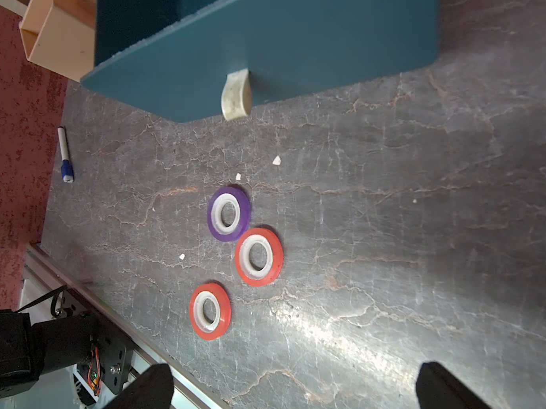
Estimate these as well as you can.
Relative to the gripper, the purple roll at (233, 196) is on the left.
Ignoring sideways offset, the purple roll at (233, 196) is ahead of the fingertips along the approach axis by 19.4 centimetres.
